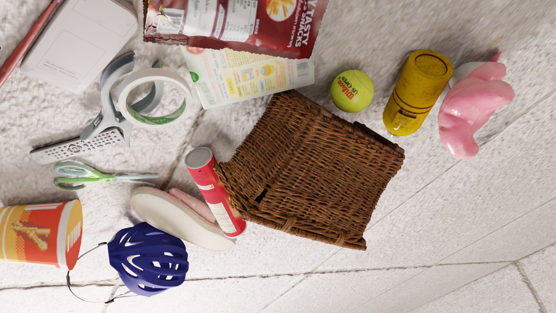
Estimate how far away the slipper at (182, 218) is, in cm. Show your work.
Edges: (130, 193), (234, 245)
Actual size parallel to the image plane ≈ 24.0 cm
Size in pixels = √((234 - 130)² + (245 - 193)²) = 116 px
Focal length ≈ 400 px
Depth = focal length × actual size / size in pixels = 400 × 24.0 / 116 = 82.8 cm
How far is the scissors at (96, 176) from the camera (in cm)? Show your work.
Edges: (54, 178), (156, 178)
Actual size parallel to the image plane ≈ 18.0 cm
Size in pixels = 156 - 54 = 102 px
Depth = focal length × actual size / size in pixels = 400 × 18.0 / 102 = 70.6 cm
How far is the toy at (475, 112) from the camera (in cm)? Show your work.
Edges: (500, 53), (441, 142)
Actual size parallel to the image plane ≈ 16.6 cm
Size in pixels = √((500 - 441)² + (142 - 53)²) = 107 px
Depth = focal length × actual size / size in pixels = 400 × 16.6 / 107 = 62.1 cm
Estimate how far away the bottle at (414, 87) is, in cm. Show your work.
Edges: (438, 52), (390, 133)
Actual size parallel to the image plane ≈ 15.6 cm
Size in pixels = √((438 - 390)² + (133 - 52)²) = 94 px
Depth = focal length × actual size / size in pixels = 400 × 15.6 / 94 = 66.4 cm
